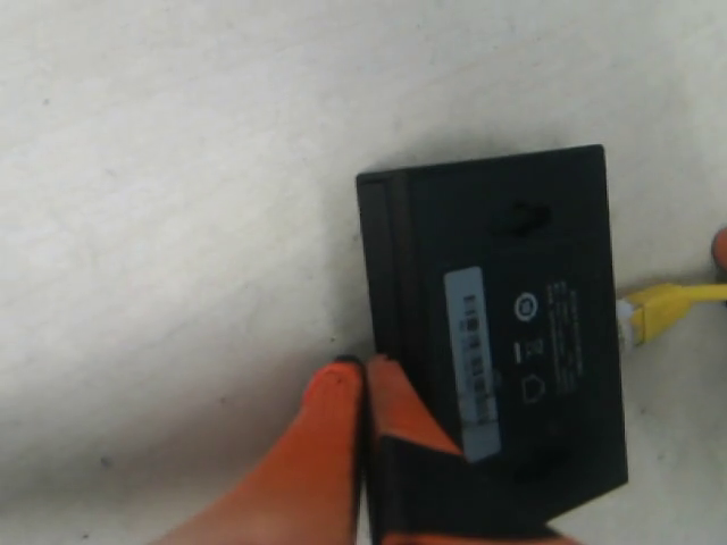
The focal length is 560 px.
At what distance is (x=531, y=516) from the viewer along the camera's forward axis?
0.067m

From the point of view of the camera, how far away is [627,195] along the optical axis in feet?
0.528

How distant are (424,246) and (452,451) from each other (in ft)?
0.121

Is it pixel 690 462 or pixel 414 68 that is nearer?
pixel 414 68

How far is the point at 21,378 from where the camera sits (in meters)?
0.099

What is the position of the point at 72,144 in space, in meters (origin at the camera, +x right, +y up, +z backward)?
(-0.051, 0.018, -0.100)

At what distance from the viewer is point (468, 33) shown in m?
0.136

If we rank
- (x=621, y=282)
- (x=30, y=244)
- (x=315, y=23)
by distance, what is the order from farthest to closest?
(x=621, y=282)
(x=315, y=23)
(x=30, y=244)

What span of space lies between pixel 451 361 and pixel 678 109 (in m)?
0.118

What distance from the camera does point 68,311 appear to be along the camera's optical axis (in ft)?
0.333

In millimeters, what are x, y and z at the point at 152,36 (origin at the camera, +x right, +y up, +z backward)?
(-39, 39, -105)

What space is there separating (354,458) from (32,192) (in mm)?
71

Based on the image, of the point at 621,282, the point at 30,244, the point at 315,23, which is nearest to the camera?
the point at 30,244

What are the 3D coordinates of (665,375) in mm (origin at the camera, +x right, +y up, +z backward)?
(89, -38, -166)

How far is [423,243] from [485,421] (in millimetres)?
38

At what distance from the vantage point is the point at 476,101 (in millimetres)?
137

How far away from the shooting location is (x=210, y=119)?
11.1 centimetres

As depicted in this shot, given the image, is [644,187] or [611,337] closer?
[611,337]

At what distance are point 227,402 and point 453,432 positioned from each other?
0.046 meters

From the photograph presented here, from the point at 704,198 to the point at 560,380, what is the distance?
9.7 centimetres

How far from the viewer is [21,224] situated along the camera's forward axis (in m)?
0.098

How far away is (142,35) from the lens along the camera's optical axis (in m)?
0.104

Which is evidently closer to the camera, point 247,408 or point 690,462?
point 247,408
